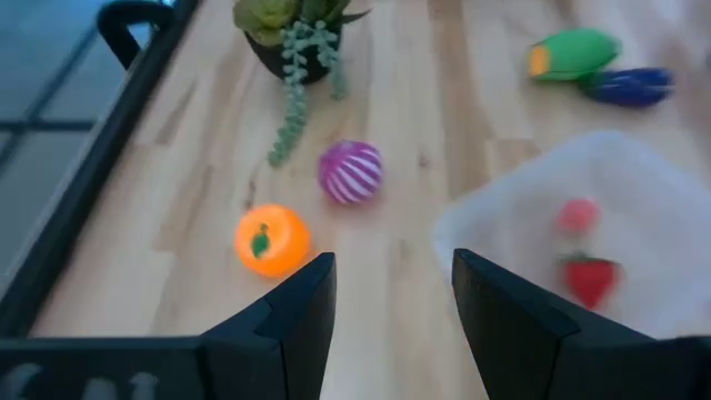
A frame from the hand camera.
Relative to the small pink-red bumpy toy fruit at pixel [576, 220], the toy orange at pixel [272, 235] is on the left in the image.
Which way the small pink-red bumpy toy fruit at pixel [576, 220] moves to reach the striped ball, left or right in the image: left.
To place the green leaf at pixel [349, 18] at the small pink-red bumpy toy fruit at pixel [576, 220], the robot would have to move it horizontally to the right in the image.
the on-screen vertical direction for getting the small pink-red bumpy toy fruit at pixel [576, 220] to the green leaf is up
